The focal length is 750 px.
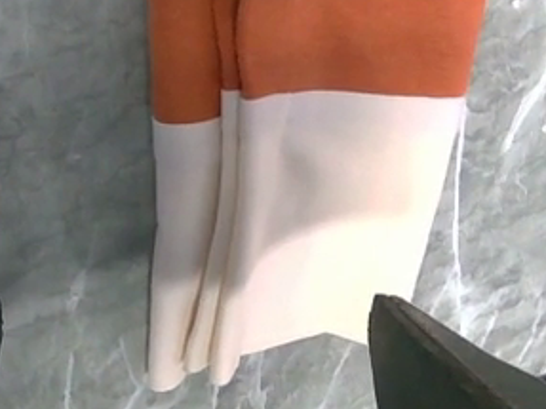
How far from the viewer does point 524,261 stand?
252 millimetres

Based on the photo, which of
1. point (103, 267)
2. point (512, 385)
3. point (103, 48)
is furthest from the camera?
point (103, 267)

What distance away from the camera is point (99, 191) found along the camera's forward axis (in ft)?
0.536

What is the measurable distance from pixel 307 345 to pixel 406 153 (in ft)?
0.224

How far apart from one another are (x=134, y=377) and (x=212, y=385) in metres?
0.025

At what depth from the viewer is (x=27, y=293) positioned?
0.165m

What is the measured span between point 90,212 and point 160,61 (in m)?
0.039

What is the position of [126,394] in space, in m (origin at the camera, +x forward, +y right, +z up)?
(0.193, -0.039, -0.050)

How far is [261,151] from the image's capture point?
0.160 m

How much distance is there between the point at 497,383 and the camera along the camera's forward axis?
9.9 cm

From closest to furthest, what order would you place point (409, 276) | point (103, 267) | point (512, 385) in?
point (512, 385)
point (103, 267)
point (409, 276)

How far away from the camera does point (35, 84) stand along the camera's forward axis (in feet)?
0.477

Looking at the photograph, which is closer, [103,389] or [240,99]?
[240,99]

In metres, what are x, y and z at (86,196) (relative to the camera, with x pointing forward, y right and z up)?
(0.162, -0.041, 0.002)

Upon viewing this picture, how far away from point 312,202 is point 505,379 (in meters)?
0.083

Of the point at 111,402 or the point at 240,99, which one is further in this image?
the point at 111,402

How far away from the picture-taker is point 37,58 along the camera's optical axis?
144 millimetres

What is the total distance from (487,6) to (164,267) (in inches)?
4.15

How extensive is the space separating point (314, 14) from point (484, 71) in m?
0.069

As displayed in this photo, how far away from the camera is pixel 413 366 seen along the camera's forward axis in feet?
0.400

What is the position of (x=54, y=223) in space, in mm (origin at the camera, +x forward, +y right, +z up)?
(161, -48, -4)

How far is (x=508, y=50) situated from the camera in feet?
0.675
